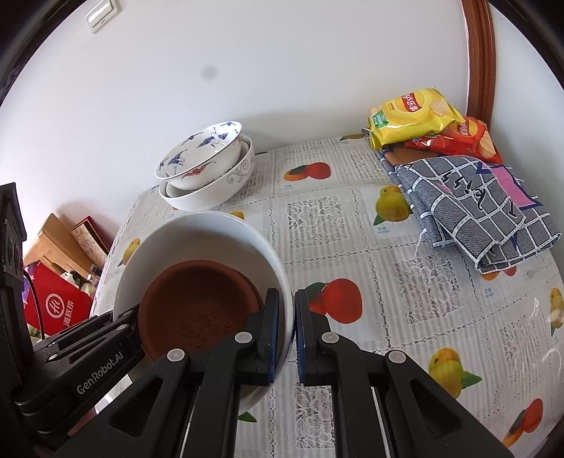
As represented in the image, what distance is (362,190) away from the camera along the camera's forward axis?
0.305 m

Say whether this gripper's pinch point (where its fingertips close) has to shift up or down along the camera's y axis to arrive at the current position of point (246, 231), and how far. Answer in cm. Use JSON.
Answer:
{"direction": "up", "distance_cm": 4.1}

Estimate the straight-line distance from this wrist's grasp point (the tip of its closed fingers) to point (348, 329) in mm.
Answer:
115

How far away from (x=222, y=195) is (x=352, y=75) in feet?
1.183

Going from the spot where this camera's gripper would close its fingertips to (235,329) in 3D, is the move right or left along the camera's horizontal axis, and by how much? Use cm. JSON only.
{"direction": "left", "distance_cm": 3.0}

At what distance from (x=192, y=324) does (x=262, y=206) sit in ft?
0.806

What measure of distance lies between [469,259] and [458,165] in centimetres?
14.5

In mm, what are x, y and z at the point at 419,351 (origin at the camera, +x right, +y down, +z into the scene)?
(136, 114, 171)

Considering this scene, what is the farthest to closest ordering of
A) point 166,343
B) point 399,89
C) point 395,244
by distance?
point 399,89 > point 395,244 > point 166,343

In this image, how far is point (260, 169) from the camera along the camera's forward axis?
1.368 ft

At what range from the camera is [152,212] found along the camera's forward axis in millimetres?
437

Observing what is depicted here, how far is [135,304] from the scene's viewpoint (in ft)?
0.393

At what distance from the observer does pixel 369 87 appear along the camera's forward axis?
356mm

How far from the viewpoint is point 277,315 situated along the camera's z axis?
9.5 cm

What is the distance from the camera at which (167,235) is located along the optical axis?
133 mm

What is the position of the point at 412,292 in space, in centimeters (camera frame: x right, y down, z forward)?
(14.2, 5.8, 21.0)

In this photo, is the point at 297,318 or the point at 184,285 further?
the point at 184,285

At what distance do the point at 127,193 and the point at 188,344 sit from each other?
0.629 m

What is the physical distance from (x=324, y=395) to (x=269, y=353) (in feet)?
0.507

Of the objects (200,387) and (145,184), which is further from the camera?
(145,184)

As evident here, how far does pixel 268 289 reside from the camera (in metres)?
0.110

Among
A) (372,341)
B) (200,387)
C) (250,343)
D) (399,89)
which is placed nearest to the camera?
(200,387)

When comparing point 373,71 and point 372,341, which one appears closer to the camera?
point 372,341

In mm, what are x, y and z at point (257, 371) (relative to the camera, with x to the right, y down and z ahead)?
(-10, 45, 65)

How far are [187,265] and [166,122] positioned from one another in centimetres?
45.1

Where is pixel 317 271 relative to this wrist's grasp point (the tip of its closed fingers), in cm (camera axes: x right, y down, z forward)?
(3.6, 0.1, 12.7)

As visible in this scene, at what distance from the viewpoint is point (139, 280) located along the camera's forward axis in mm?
125
